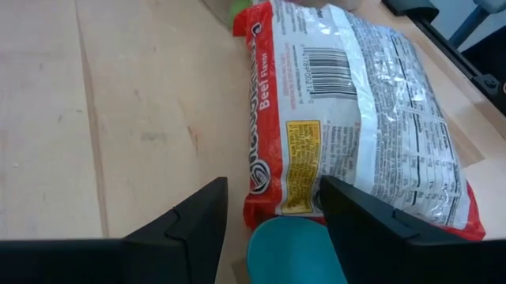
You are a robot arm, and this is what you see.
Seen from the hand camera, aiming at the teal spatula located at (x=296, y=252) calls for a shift down.
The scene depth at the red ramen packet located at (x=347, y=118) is 10 centimeters.
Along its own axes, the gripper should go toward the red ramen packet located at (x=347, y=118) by 3 centimeters to the right and 3 centimeters up.
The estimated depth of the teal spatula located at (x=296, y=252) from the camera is 10 centimeters.
